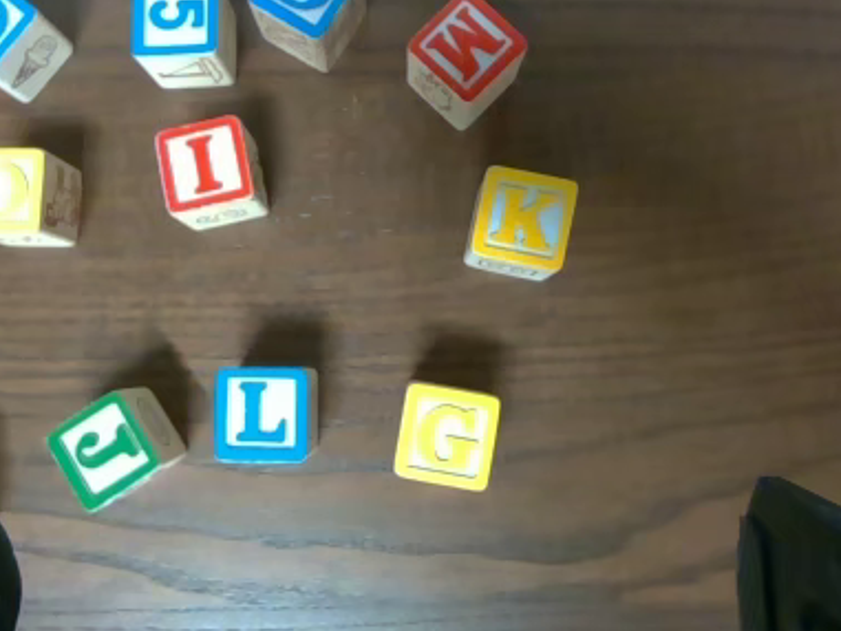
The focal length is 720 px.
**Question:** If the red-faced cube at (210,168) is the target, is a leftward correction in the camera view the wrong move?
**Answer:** No

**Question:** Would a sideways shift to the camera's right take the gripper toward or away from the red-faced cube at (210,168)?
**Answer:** Away from

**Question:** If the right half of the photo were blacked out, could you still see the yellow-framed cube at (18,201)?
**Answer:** Yes

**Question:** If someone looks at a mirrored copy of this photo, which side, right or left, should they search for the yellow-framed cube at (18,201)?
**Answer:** Right

